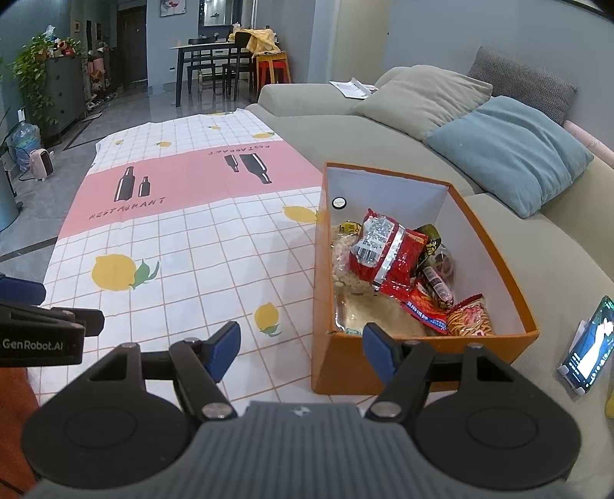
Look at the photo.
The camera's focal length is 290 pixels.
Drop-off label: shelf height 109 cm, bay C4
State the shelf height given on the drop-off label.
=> The shelf height on the label is 109 cm.
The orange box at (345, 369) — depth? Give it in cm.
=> approx. 22.2 cm
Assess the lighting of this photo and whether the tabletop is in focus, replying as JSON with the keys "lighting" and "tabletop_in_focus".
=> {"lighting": "bright", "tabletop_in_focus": true}
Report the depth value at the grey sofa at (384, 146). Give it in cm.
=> approx. 78.3 cm
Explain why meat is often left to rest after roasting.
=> Resting lets the juices settle back through the meat, so less is lost when it is carved.
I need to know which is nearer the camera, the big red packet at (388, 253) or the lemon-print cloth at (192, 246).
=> the big red packet
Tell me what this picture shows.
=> A dark gripper is in front of a table in a living room, where an open box of packets stands on a patterned cloth beside a sofa with cushions.
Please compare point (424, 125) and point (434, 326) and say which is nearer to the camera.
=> point (434, 326)
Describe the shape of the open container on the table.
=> It is a rectangular box with straight sides and an open top.
